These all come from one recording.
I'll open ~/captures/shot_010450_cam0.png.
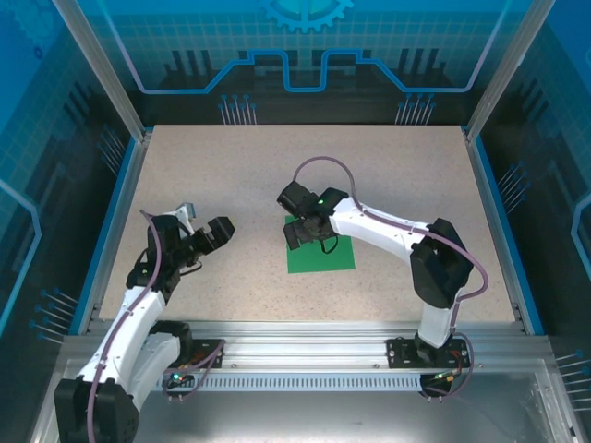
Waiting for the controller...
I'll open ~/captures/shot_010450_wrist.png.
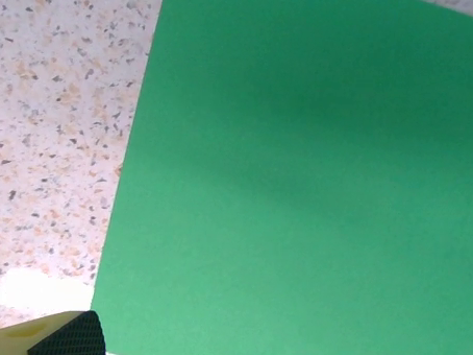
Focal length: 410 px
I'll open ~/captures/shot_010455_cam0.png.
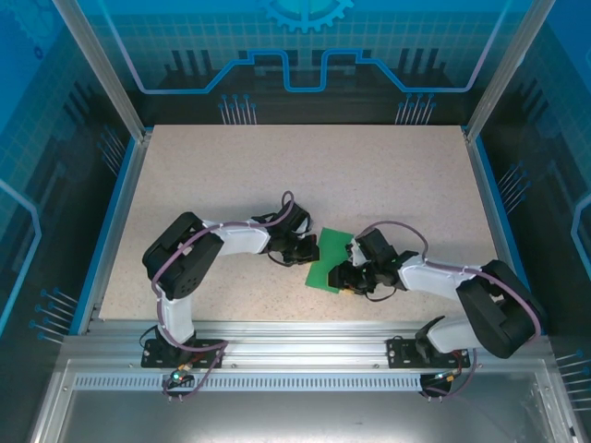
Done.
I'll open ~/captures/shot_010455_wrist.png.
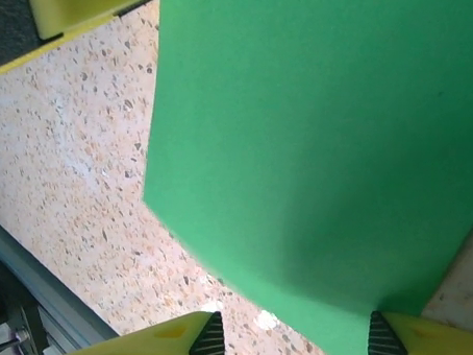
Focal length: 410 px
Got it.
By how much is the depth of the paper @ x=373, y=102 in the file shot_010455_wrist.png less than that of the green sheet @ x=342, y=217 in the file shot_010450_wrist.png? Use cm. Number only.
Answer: 10.9
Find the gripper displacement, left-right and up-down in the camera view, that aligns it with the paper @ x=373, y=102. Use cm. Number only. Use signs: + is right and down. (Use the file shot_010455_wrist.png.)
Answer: 1.4, -5.1
